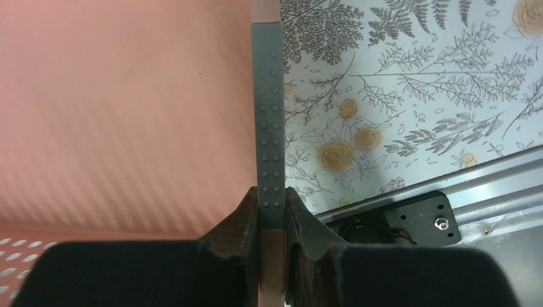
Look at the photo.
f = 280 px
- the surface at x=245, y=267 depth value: 6.5 cm
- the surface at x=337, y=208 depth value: 34.0 cm
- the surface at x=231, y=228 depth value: 8.6 cm
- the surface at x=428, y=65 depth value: 26.2 cm
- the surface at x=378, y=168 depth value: 31.0 cm
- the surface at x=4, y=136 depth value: 19.6 cm
